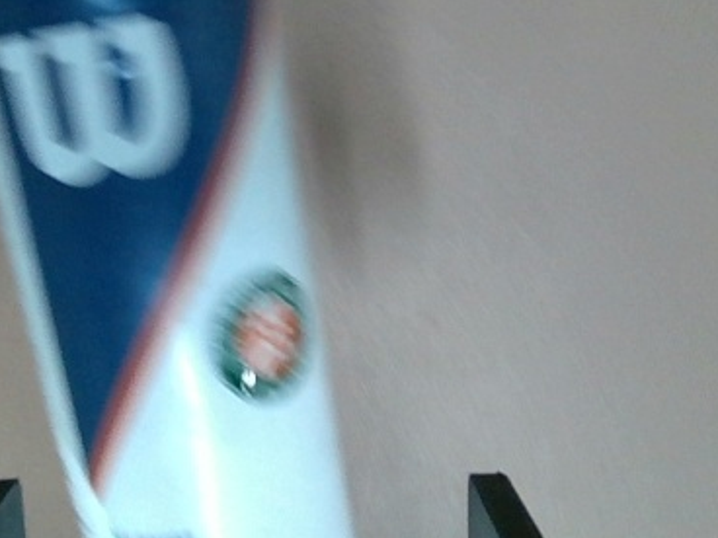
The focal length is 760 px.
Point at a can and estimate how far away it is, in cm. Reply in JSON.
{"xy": [118, 45], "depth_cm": 13.9}
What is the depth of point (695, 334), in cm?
23.9
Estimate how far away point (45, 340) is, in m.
0.160
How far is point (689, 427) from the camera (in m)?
0.247
